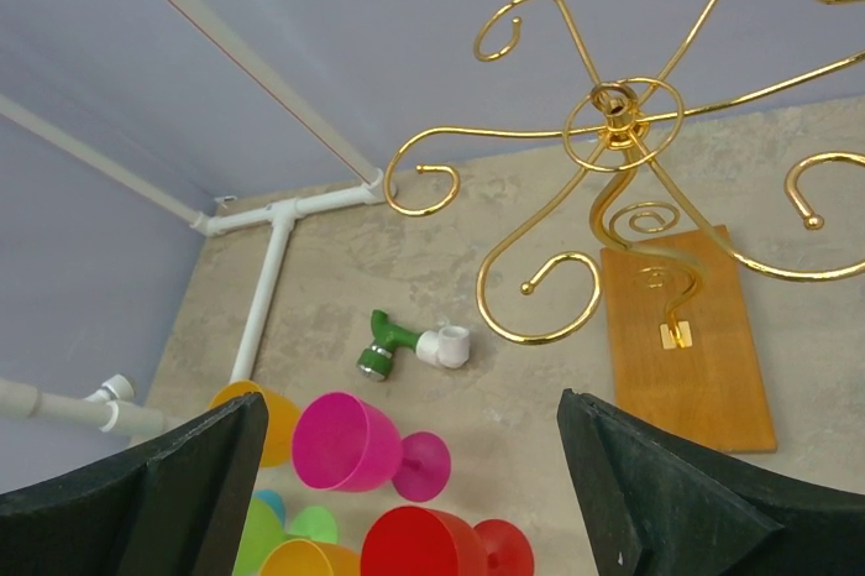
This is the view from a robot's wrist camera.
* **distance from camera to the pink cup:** 45 cm
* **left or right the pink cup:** left
